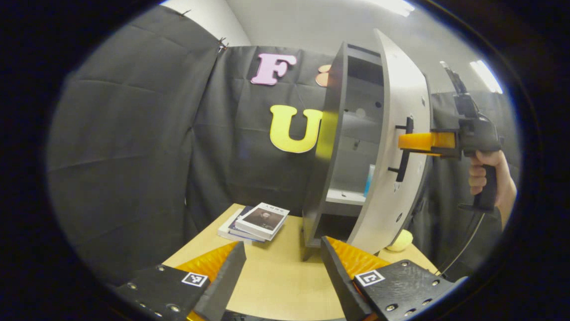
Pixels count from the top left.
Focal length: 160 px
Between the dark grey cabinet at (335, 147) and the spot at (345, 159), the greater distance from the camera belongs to the spot at (345, 159).
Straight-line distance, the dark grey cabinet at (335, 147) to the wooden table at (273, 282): 0.57 meters.
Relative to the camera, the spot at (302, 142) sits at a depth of 0.96 meters.
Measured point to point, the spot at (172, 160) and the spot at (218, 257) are 0.93 meters apart.
